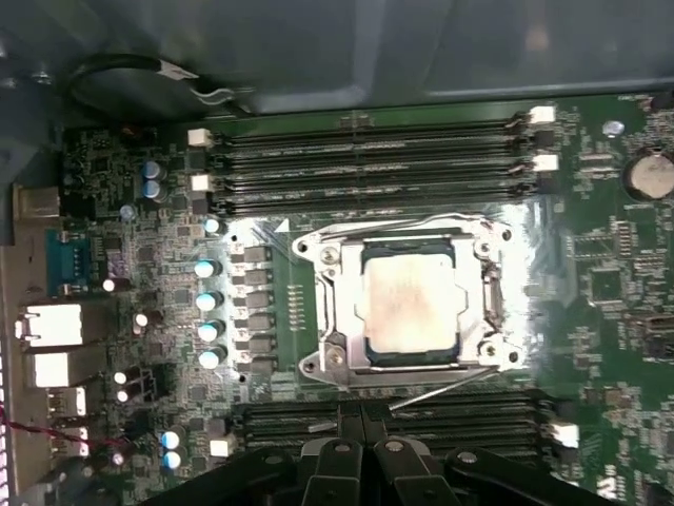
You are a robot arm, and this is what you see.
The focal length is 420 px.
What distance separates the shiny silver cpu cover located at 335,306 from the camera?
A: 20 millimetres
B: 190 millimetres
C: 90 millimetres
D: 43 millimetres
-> B
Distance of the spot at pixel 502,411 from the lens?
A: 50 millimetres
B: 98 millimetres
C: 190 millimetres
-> C
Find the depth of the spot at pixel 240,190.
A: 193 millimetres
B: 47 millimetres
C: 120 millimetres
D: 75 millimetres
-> A
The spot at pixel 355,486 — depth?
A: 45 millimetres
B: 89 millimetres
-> B
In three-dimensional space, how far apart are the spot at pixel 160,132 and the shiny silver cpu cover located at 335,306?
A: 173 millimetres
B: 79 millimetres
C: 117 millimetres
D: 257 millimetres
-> C
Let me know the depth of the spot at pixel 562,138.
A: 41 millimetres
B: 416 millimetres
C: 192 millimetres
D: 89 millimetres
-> C
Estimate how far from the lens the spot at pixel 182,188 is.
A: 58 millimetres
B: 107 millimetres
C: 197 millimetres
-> C
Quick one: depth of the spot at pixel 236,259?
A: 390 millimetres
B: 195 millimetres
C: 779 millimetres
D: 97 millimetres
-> B
